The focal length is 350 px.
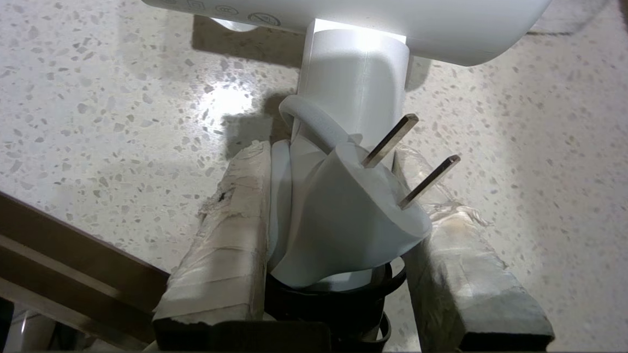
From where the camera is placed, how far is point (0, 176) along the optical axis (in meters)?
0.158

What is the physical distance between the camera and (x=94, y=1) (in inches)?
6.23

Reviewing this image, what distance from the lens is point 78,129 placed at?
0.533 ft

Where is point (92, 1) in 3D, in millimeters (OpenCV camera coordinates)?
(-103, -82, 158)

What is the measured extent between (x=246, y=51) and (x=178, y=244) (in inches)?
4.09

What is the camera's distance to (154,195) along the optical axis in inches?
6.75

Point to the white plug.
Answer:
(344,211)

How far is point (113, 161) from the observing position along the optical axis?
0.167m

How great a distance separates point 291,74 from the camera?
0.599 feet

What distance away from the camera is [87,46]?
159mm

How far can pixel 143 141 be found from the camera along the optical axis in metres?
0.168

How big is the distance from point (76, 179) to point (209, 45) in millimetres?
93

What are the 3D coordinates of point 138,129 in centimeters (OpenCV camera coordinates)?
(-8.5, -2.3, 16.7)

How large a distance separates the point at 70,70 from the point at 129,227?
3.12 inches

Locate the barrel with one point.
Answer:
[366,9]

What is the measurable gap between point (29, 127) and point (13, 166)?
20mm
